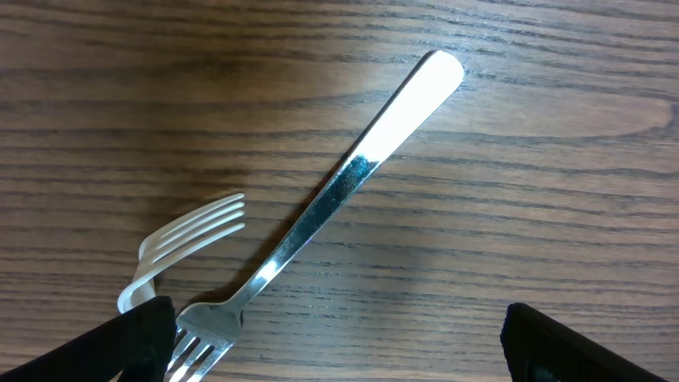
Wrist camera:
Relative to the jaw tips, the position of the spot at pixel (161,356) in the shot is lower.
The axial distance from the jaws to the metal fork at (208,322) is 3 centimetres.
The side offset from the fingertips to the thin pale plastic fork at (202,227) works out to 5 centimetres to the left.
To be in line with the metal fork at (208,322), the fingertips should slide 5 centimetres to the left.
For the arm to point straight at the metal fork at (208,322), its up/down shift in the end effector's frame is 4 centimetres down.
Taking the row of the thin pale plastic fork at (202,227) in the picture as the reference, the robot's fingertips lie below it.
